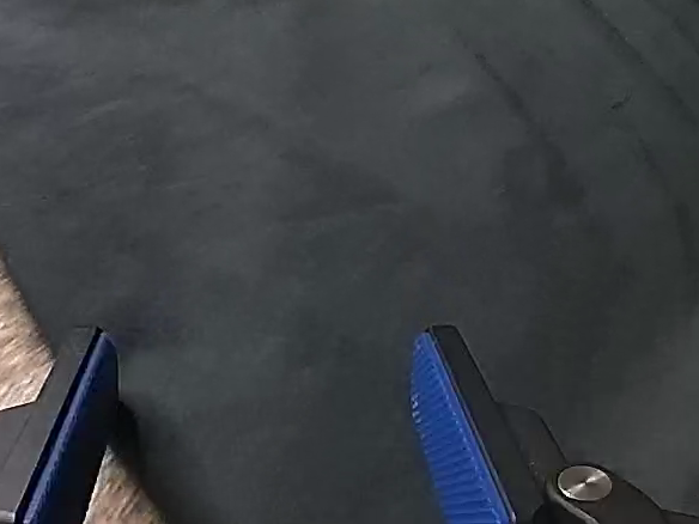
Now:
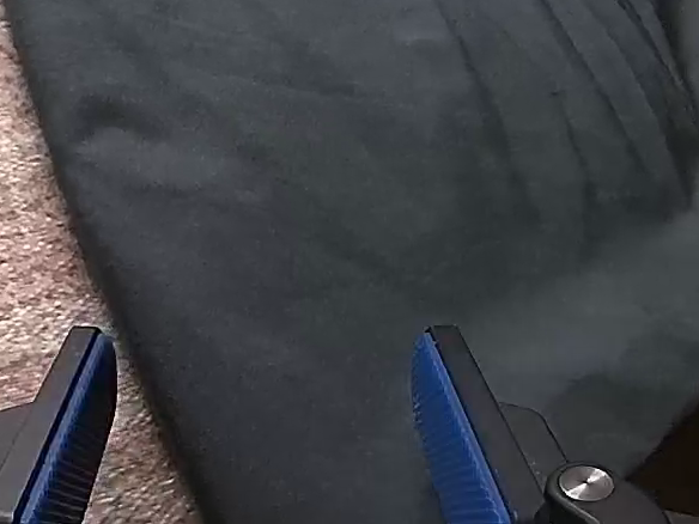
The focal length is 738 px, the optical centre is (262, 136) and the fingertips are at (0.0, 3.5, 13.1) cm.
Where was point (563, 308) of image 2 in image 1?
[681, 379]
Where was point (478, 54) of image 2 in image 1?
[522, 87]
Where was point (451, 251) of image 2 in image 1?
[548, 354]
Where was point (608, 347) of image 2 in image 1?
out of view
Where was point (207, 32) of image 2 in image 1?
[212, 184]
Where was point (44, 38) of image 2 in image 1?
[33, 259]
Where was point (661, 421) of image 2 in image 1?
out of view
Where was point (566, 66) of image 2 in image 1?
[619, 65]
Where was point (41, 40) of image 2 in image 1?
[29, 262]
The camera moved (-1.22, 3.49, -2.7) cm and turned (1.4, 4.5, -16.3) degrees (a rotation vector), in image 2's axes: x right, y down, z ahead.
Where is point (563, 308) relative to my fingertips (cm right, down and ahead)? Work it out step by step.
Match in image 1: (681, 379)
Lens distortion: too large to triangulate
Estimated depth ≈ 16.9 cm
Right of the camera ≈ 7.5 cm
Down from the camera ≈ 4.3 cm
Offset = (right, down, depth) - fingertips = (7.5, 4.3, 16.9) - (0.0, 3.5, 13.1) = (7.5, 0.8, 3.8) cm
Between the fingers? no
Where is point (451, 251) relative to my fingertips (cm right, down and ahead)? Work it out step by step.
Match in image 1: (548, 354)
Lens distortion: too large to triangulate
Estimated depth ≈ 17.2 cm
Right of the camera ≈ 4.6 cm
Down from the camera ≈ 2.8 cm
Offset = (right, down, depth) - fingertips = (4.6, 2.8, 17.2) - (0.0, 3.5, 13.1) = (4.6, -0.7, 4.1) cm
Between the fingers? no
